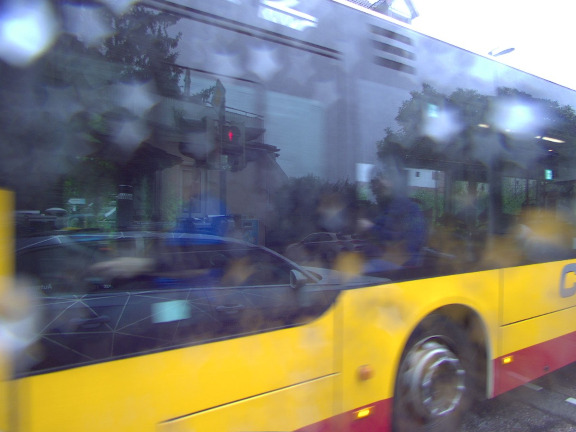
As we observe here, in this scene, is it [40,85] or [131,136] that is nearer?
[131,136]

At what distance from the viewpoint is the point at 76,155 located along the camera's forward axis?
1.17m

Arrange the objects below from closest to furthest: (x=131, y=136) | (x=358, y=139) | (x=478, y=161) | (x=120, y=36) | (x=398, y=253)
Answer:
1. (x=120, y=36)
2. (x=131, y=136)
3. (x=358, y=139)
4. (x=398, y=253)
5. (x=478, y=161)

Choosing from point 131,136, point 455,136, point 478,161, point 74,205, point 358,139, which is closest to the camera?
point 131,136

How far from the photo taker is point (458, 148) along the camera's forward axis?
573 centimetres

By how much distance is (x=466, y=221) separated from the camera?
5.86 metres

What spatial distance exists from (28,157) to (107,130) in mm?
2683

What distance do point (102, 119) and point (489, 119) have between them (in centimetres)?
283

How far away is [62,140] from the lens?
47.4 inches

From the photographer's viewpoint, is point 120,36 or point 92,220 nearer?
point 120,36

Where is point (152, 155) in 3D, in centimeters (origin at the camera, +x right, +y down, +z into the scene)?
(-52, -22, 133)

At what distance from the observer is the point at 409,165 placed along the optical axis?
2.51 metres

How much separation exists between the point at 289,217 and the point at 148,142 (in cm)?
96

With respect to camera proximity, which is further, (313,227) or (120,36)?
(313,227)

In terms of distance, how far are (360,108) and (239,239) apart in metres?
0.94

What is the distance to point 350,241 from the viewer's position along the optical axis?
81.2 inches

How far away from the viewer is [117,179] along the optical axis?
1148 mm

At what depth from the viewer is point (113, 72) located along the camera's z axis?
1.04 meters

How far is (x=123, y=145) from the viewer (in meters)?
1.02

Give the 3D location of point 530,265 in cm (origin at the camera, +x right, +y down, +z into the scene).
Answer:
(193, 38, 291)

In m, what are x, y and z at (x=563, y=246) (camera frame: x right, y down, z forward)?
(2.68, 0.29, 3.56)

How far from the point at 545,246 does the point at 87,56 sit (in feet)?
12.7

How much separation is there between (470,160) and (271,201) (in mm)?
5199
